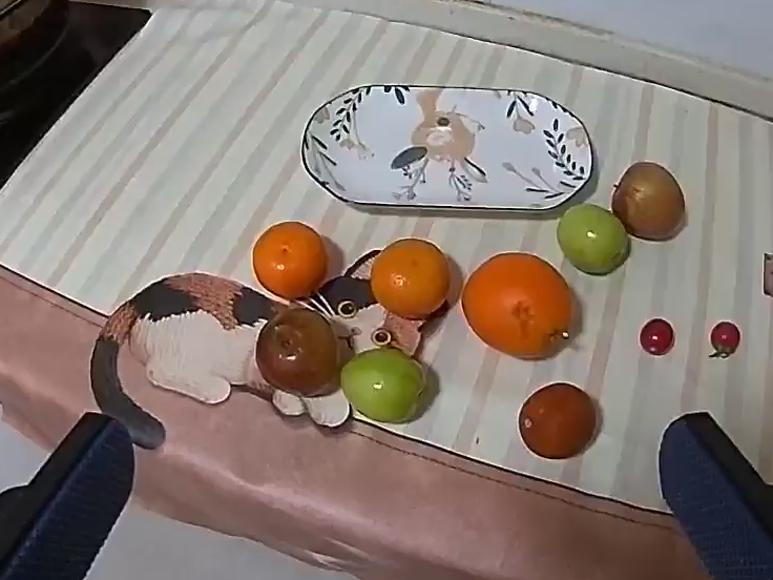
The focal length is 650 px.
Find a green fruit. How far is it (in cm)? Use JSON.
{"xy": [589, 233], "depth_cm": 51.9}
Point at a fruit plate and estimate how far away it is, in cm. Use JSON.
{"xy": [461, 148], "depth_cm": 62.7}
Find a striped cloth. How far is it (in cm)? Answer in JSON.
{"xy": [175, 158], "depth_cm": 63.9}
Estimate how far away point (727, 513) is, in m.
0.086
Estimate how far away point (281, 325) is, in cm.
46.3
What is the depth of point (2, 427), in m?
1.235
